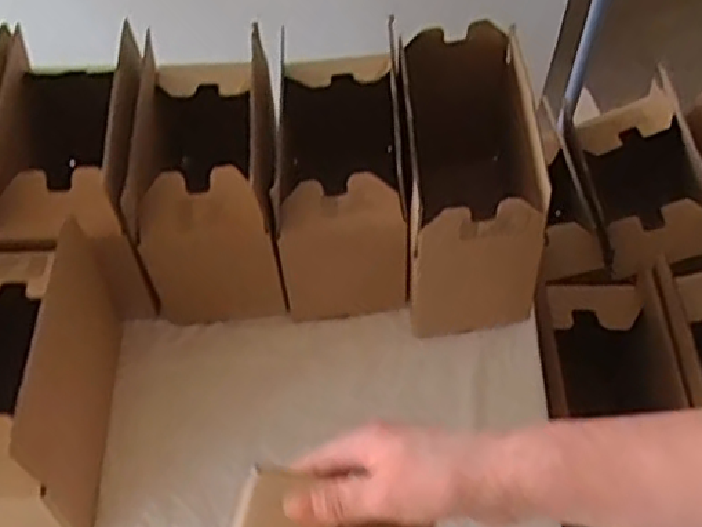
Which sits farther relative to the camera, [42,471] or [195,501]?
[195,501]

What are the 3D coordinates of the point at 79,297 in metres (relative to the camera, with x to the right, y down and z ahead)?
(-0.208, 0.026, 0.631)

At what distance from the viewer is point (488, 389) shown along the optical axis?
73.6 centimetres

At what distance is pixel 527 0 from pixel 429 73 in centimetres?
56.6

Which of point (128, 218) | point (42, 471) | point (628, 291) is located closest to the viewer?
point (42, 471)

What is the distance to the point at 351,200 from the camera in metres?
0.67

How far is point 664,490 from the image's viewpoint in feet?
1.28

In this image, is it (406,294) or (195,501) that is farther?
(406,294)

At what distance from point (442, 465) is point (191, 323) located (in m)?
0.39

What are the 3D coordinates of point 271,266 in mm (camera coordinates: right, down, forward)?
(-67, 3, 695)

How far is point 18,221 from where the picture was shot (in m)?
0.65

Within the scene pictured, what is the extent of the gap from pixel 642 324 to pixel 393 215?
12.62 inches

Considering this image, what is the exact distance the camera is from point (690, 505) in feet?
1.27

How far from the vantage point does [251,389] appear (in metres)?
0.72

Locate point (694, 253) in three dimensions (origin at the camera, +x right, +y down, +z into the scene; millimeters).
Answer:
(378, -11, 915)

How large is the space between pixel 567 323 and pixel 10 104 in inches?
21.89

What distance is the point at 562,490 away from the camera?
0.41 metres

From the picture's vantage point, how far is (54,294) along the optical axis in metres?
0.59

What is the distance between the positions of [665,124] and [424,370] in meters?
0.48

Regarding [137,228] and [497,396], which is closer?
[137,228]

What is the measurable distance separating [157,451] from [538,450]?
38.6 centimetres

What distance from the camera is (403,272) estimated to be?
71.2 cm

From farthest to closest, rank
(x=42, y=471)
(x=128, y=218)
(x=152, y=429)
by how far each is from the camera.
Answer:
(x=152, y=429) → (x=128, y=218) → (x=42, y=471)
